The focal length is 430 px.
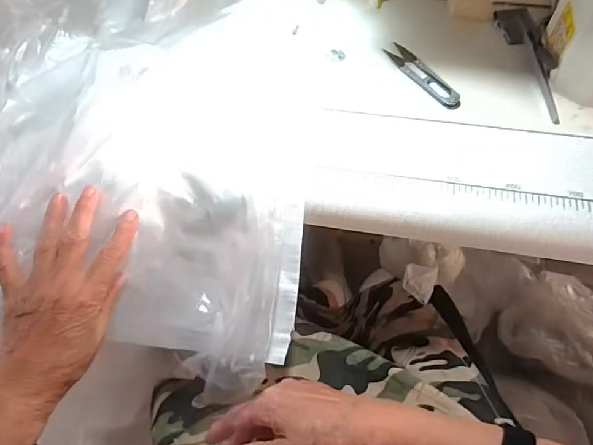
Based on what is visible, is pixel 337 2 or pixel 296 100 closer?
pixel 296 100

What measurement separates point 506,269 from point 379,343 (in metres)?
0.433

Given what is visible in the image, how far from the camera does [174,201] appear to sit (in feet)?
1.305

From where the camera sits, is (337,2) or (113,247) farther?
(337,2)

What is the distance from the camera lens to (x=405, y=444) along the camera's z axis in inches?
11.70

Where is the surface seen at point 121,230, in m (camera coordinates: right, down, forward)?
(-0.148, 0.006, 0.375)

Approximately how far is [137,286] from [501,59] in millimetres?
425

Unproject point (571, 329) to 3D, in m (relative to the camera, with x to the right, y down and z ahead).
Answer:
(0.527, 0.204, 0.818)

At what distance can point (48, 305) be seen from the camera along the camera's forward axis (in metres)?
0.341

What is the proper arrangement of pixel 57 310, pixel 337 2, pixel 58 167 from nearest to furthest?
1. pixel 57 310
2. pixel 58 167
3. pixel 337 2

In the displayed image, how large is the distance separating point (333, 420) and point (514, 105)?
0.322m

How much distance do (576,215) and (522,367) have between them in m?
0.657

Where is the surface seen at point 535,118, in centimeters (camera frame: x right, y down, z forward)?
(22.3, -9.7, 39.5)

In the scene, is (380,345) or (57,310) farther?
(380,345)

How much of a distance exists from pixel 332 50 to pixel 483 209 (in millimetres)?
224

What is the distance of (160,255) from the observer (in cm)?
41.2

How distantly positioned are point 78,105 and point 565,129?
1.409 feet

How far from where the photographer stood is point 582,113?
0.393 m

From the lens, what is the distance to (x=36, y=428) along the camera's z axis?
1.063ft

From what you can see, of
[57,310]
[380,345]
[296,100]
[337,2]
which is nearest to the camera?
[57,310]

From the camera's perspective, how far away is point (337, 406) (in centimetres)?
31.8

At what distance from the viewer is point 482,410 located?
0.444 m

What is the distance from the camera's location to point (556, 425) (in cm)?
77.3
